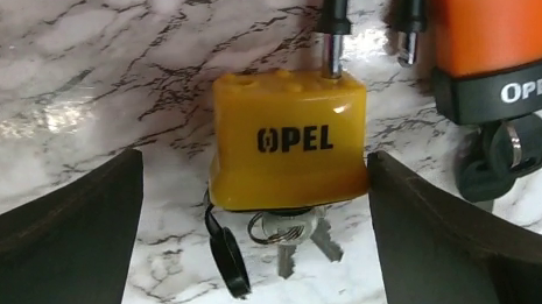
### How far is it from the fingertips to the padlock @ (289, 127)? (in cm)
2.7cm.

